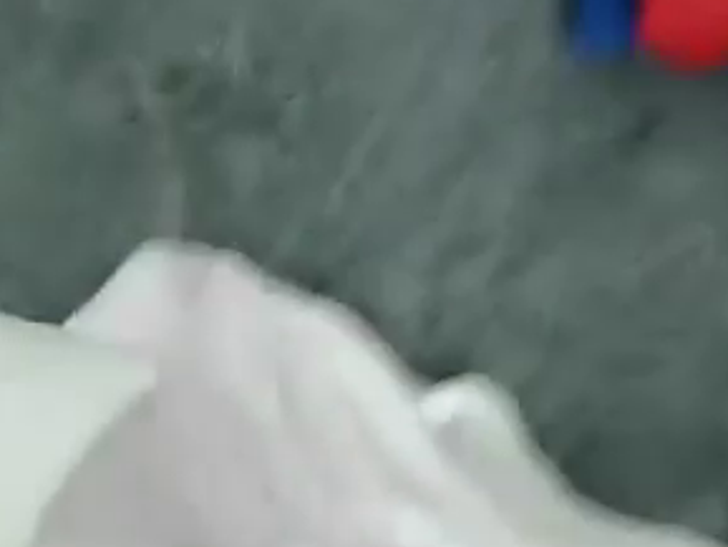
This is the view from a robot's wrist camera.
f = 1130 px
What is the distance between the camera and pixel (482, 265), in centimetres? Close to 22.3cm.
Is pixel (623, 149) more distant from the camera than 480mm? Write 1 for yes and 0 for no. 0
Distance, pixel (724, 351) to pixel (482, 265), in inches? About 2.0in apart.
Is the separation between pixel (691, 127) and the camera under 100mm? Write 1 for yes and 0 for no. 0
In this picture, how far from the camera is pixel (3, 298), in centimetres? 21.4cm, roughly.
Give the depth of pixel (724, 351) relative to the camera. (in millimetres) 226mm, roughly.
